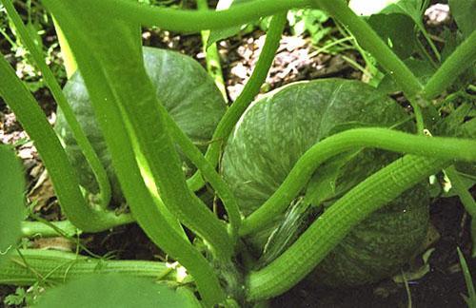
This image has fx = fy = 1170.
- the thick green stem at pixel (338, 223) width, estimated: 0.03 meters
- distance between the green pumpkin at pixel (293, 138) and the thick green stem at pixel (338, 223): 0.18 meters
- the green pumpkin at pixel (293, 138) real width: 0.26 meters
